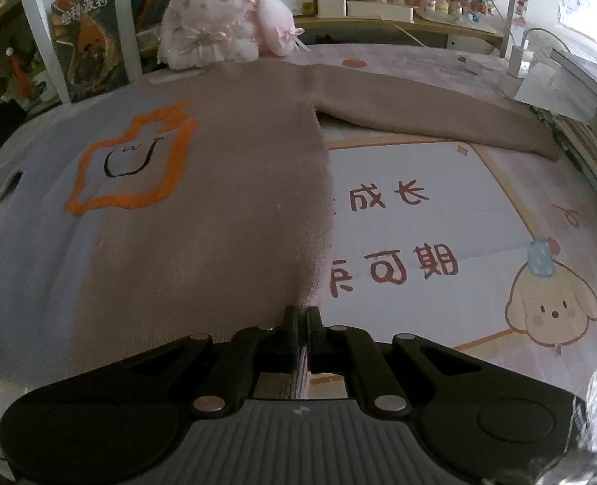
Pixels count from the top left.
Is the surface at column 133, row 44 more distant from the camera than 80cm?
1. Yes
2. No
2.

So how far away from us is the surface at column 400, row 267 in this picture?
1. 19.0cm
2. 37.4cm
1.

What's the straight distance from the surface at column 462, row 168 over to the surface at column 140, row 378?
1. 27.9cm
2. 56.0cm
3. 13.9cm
1.

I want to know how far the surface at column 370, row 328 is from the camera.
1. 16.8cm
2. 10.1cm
1.

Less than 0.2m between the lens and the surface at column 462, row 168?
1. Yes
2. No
2.

